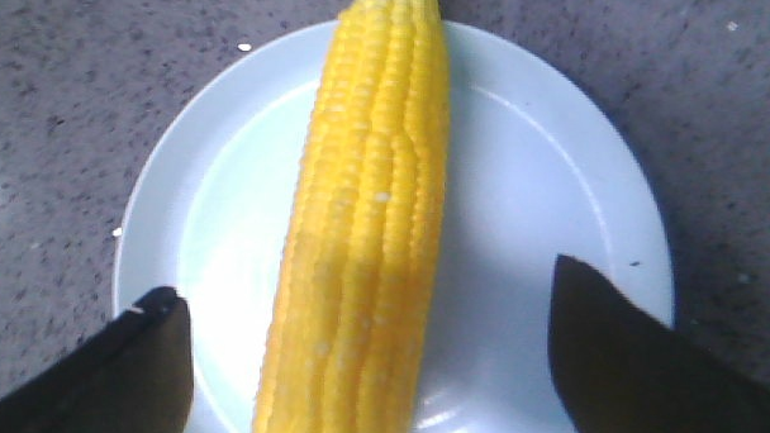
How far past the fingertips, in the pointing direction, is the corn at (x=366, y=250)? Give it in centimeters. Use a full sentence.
The gripper's remaining advance to be level with the corn at (x=366, y=250) is 5.6 centimeters.
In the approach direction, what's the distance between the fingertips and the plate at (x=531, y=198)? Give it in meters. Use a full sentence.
The plate at (x=531, y=198) lies ahead of the gripper tips, along the gripper axis, by 0.098 meters.
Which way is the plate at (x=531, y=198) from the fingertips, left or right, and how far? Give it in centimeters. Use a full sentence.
The side-to-side move that centers the gripper on the plate at (x=531, y=198) is 5.4 centimeters to the right.
